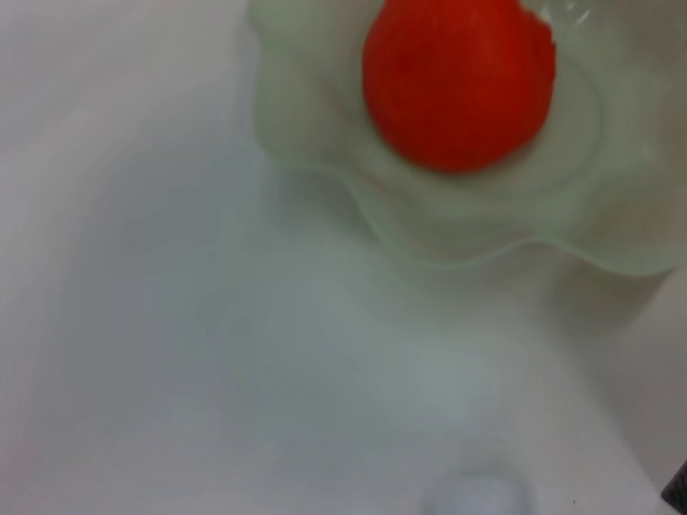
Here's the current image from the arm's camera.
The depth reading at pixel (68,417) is 25.3 cm.
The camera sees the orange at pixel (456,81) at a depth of 24.5 cm.
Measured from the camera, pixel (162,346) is 26.3 cm away.
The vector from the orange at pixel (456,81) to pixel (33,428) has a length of 20.9 cm.
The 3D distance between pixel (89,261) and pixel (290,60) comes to 12.1 cm.
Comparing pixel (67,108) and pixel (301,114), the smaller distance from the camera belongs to pixel (301,114).
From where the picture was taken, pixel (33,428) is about 25.2 cm away.
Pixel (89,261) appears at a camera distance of 28.1 cm.
